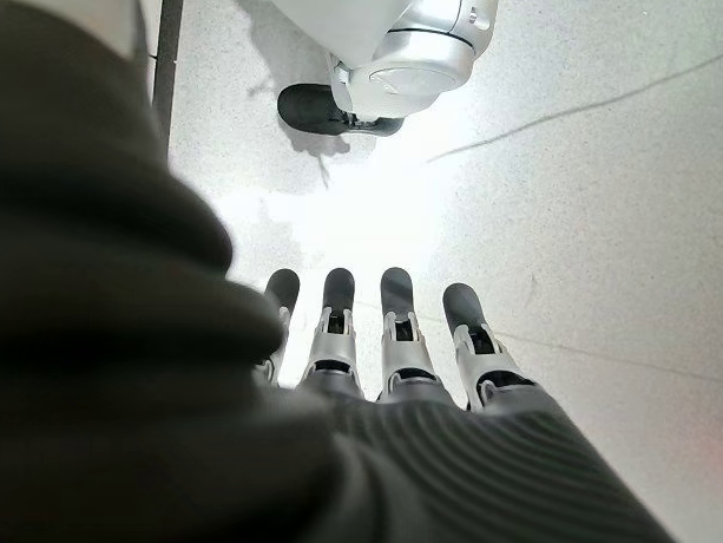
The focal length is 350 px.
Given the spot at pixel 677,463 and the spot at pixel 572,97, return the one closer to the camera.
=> the spot at pixel 572,97
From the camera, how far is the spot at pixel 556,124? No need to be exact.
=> around 22 inches
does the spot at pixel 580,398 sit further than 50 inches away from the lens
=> nope
